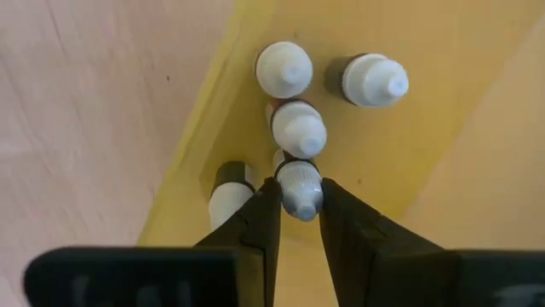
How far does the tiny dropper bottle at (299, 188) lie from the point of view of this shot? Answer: 95 mm.
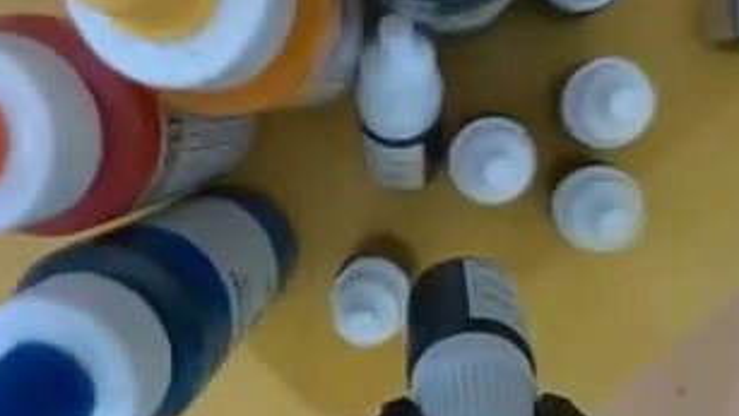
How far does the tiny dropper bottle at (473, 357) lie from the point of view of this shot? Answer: 97 mm.
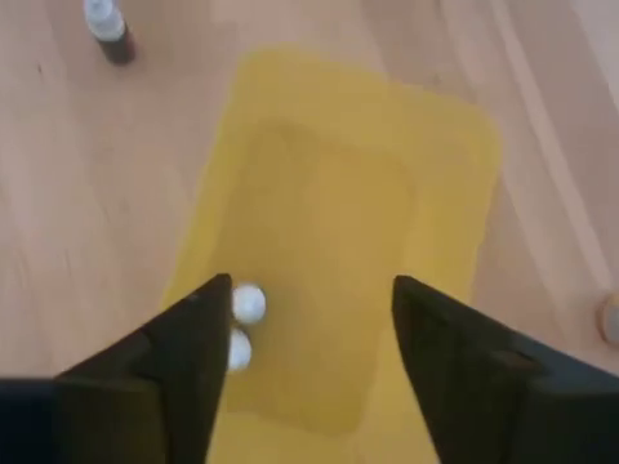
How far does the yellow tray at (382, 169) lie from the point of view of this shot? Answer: 253 mm.
